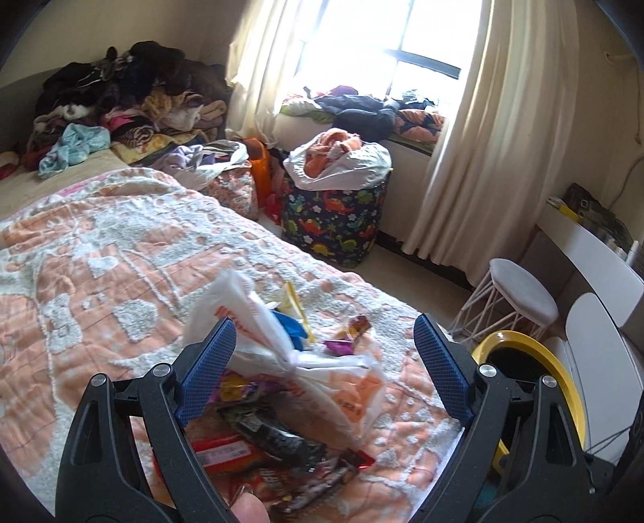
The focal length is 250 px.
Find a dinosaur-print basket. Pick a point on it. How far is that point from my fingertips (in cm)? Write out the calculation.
Where the fingertips would meet: pixel (320, 321), depth ≈ 13.1 cm
Dinosaur-print basket: pixel (336, 225), depth ≈ 113.8 cm
Forward = object depth - fingertip depth = 113.8 - 13.1 = 100.7 cm
Right of the fingertips ≈ 7.1 cm
Down from the fingertips ≈ -17.5 cm
Straight-line distance = √(forward² + right² + down²) = √(100.7² + 7.1² + (-17.5)²) = 102.5 cm
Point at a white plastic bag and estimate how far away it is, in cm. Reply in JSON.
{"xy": [343, 389], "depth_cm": 16.5}
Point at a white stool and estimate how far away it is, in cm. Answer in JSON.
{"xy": [508, 282], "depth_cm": 65.1}
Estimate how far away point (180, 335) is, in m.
0.206
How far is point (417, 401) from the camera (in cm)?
21.2
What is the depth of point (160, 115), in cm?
105.9
